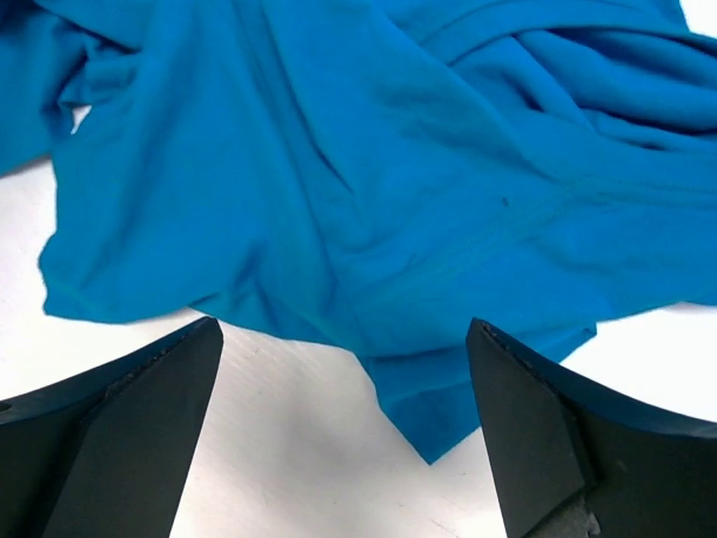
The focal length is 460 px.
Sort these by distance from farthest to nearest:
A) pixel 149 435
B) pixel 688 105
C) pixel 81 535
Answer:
pixel 688 105 > pixel 149 435 > pixel 81 535

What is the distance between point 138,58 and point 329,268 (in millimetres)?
136

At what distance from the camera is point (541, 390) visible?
0.296 ft

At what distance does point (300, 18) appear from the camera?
189 mm

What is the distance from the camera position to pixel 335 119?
20.1 centimetres

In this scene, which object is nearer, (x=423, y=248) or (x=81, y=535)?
(x=81, y=535)

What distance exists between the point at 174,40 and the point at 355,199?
102mm

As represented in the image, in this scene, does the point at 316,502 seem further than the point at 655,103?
Yes

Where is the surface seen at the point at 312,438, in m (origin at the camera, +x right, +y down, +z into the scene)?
(-0.023, 0.086, 0.231)

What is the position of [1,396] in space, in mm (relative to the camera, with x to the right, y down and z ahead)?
(-193, 69, 246)

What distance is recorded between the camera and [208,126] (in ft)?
0.702

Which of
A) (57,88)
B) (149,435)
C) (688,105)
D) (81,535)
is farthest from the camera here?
(57,88)

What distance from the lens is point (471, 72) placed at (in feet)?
0.646

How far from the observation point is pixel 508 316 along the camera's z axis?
20.0 centimetres

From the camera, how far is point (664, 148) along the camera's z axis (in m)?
0.190

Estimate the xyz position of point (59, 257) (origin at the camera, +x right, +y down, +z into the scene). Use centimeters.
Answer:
(-15.4, -0.6, 23.6)

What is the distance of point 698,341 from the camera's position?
213 millimetres

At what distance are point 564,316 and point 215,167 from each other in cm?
17.3

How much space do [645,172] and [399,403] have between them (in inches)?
5.74

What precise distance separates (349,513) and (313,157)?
177 mm

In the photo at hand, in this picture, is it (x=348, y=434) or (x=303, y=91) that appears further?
(x=348, y=434)

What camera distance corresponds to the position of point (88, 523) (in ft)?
0.259

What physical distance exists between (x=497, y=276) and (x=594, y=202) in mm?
50
